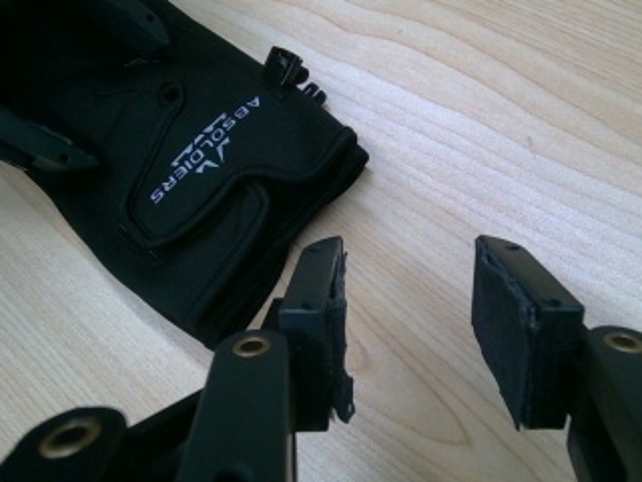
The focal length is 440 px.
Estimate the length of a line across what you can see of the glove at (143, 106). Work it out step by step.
True size ~ 9.3 cm
Edge pixels: (63, 214), (201, 29)
Size in the image = sqrt((201 - 63)**2 + (214 - 29)**2) = 231 px
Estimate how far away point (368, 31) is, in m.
0.193
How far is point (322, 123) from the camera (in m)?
0.151
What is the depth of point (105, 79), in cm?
18.2
